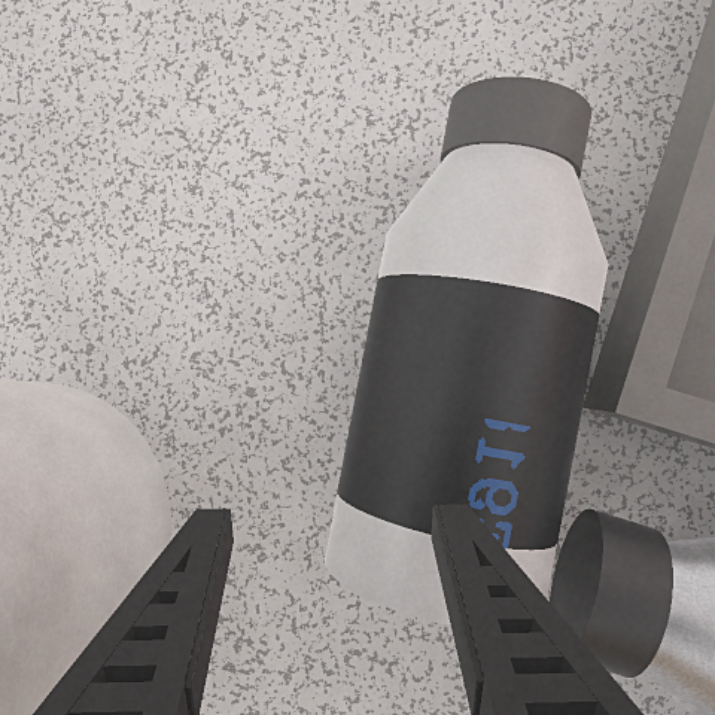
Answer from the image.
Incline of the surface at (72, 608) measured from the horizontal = 88°
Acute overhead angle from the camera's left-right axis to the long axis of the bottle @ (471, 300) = 79°
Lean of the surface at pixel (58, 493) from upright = 2°
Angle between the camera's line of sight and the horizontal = 84°
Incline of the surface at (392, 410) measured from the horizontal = 38°
